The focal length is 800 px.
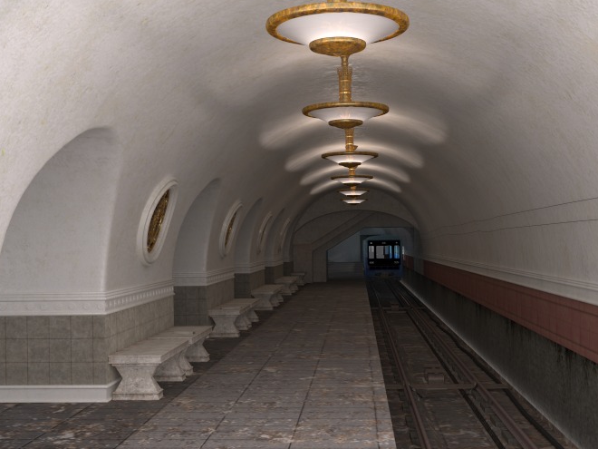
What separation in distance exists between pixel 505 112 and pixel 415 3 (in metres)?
2.82

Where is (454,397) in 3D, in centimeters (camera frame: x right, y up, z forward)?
(286, -318, 1465)

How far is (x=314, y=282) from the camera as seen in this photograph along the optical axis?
116 feet

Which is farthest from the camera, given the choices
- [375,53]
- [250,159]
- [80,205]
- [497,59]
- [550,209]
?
[250,159]

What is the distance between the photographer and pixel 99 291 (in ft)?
29.6

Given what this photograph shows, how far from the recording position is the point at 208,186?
14146 millimetres

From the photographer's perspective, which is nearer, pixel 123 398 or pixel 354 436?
pixel 354 436

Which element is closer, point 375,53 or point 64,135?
point 64,135

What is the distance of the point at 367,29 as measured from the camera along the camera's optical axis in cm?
547

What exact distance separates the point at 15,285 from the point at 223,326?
6.37 m

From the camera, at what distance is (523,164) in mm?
10956

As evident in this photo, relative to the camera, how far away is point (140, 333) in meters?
10.4

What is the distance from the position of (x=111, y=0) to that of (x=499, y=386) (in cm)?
1108

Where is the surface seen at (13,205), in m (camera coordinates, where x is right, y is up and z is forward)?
(-2.24, 0.15, 6.35)

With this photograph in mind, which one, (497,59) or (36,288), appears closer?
(497,59)

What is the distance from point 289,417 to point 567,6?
4.57 metres

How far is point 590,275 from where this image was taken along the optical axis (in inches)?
371

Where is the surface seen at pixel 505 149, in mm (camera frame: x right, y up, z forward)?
(2897, 1055, 11281)

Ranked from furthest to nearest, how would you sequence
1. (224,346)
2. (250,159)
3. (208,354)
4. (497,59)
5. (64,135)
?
(250,159), (224,346), (208,354), (497,59), (64,135)

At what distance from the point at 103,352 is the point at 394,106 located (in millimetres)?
6458

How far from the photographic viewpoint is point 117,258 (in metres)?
9.40

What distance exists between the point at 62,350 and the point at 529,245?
7.30 meters

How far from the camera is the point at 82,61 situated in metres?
6.17
